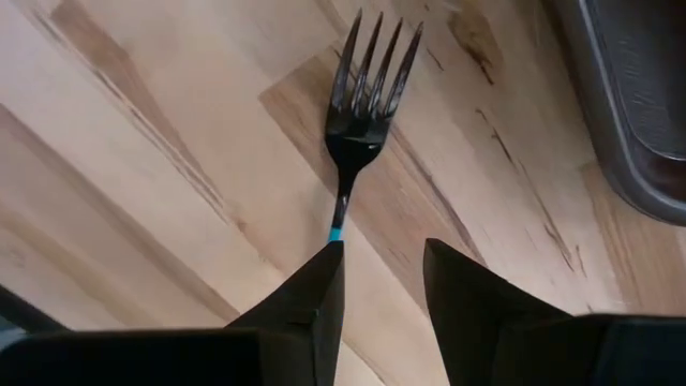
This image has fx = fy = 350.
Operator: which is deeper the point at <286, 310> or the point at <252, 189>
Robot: point at <252, 189>
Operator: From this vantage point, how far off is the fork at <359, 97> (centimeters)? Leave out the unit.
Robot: 14.6
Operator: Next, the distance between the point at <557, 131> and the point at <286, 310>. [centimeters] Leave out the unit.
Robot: 14.3
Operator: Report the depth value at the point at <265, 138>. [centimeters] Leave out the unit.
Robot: 15.5
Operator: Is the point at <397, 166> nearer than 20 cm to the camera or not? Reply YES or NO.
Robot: YES
